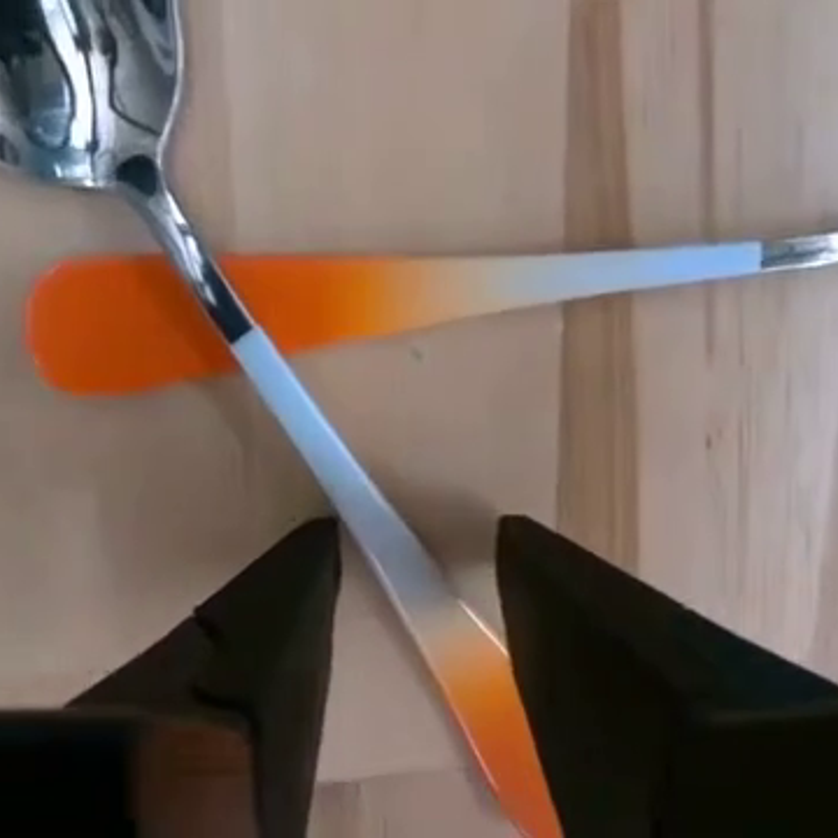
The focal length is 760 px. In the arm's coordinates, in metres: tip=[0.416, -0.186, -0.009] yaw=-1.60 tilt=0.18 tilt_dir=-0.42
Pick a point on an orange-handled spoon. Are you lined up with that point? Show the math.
Orange-handled spoon: pixel (327, 452)
Where the gripper would land: (420, 548)
Gap right in the picture ~ -0.013 m
Gap up in the picture ~ 0.015 m
Picture right, in the arm's axes = (cos(yaw), sin(yaw)) = (cos(-1.60), sin(-1.60)) = (-0.029, -1.000)
Picture up, in the arm's axes = (-sin(yaw), cos(yaw)) = (1.000, -0.029)
Move = gap right * picture right + gap up * picture up = -0.013 * (-0.029, -1.000) + 0.015 * (1.000, -0.029) = (0.015, 0.013) m
New position = tip + move = (0.416, -0.186) + (0.015, 0.013) = (0.431, -0.173) m
Distance to move = sqrt(0.015**2 + 0.013**2) = 0.01985 m
Lined up (within 0.02 m)? 0.01985 < 0.02, so yes
